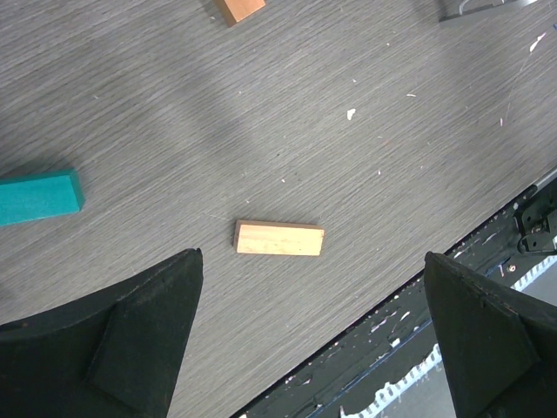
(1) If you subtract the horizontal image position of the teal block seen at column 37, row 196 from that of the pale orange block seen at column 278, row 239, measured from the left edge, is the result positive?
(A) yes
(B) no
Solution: A
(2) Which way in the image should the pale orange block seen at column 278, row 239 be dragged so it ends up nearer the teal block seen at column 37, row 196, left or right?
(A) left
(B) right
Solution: A
